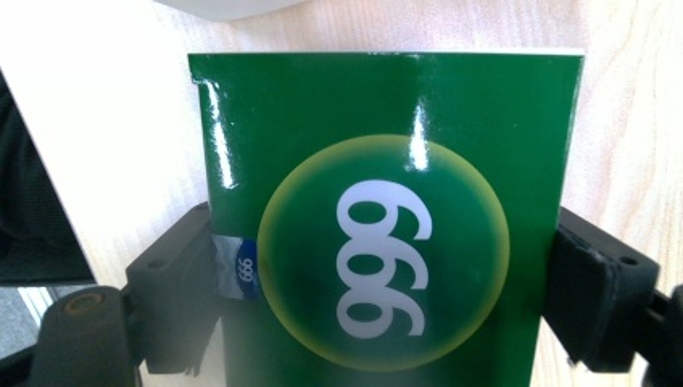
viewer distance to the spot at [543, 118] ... 3 inches
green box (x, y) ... [387, 200]
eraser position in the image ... eraser not visible
